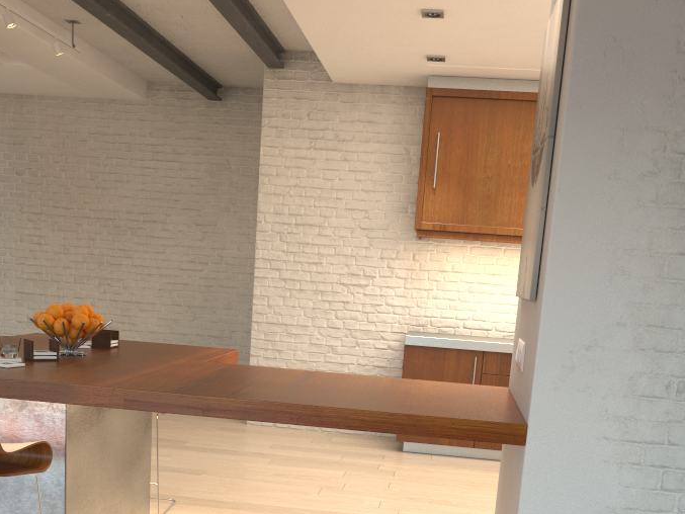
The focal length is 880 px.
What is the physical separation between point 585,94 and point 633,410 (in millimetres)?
980

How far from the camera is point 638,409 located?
2.79 m

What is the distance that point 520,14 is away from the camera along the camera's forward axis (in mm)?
5283

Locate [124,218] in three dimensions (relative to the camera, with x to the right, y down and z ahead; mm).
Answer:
(-2215, -376, 9271)

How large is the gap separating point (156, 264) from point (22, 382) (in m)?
6.23

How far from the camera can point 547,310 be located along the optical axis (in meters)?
2.84

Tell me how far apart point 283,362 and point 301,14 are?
2.94 meters

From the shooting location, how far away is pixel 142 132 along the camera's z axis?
9258 mm

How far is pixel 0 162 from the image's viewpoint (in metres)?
9.44

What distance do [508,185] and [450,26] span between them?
1589 millimetres

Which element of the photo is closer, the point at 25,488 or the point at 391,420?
the point at 391,420

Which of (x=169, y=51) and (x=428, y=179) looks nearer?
(x=428, y=179)

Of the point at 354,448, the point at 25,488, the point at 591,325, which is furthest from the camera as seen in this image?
the point at 354,448

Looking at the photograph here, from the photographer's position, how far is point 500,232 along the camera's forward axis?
6.83 metres

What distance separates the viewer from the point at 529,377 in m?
2.94

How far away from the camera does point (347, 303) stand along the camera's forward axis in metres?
7.41

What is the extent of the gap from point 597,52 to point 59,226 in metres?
7.48

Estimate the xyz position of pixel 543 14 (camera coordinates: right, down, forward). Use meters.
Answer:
(1.10, -1.29, 5.25)

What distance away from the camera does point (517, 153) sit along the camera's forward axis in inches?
270

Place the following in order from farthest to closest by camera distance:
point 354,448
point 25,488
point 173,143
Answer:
point 173,143, point 354,448, point 25,488

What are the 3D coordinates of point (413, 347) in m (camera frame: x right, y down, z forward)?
(0.54, 0.68, 6.74)

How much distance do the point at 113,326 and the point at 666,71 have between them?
24.2 feet

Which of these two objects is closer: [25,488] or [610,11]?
[610,11]
